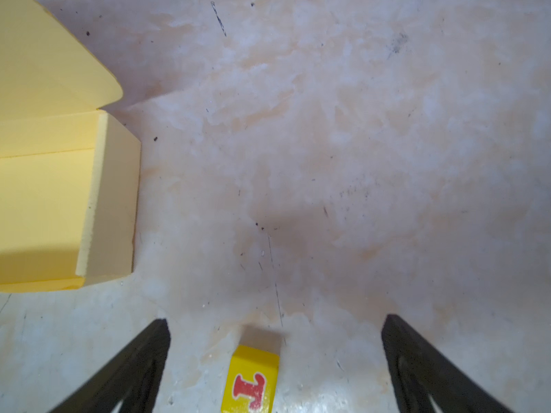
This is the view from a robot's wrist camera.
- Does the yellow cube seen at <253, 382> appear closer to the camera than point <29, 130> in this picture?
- yes
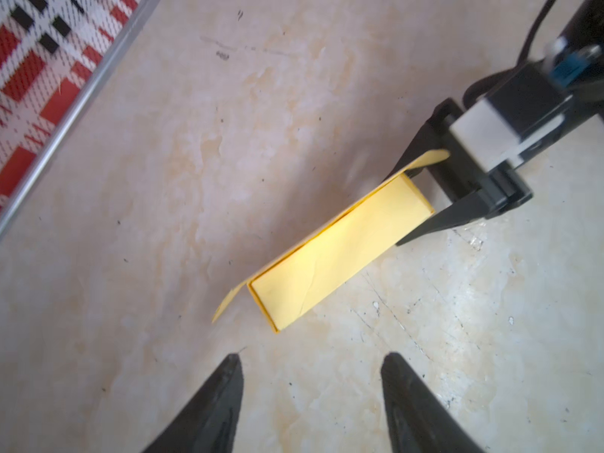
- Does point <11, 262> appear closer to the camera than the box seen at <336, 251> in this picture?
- no
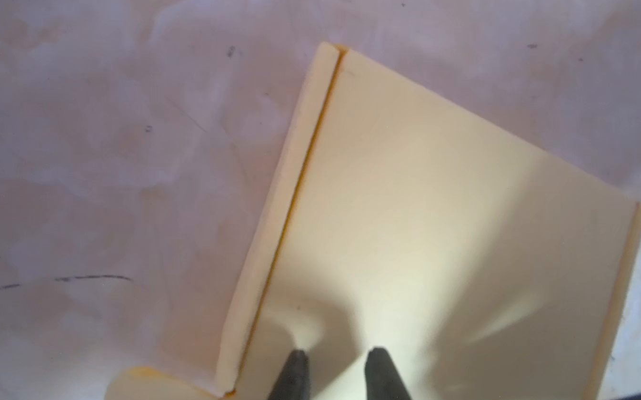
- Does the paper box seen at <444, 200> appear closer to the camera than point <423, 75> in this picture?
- yes
